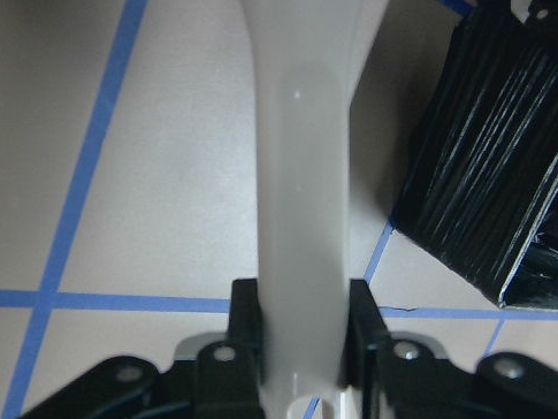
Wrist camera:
The distance between the lens and pixel <325, 265> is 13.9 cm.
When pixel <377, 74> and pixel <375, 381> are compared by distance to the camera, the closer is pixel <375, 381>.
The camera sees pixel <456, 28> at a depth of 36.7 cm.
Along the camera's viewing axis, pixel <261, 154> is 13.9 cm out.
Comparing pixel <147, 401> and pixel <382, 71>, the smaller distance from the camera belongs to pixel <147, 401>.
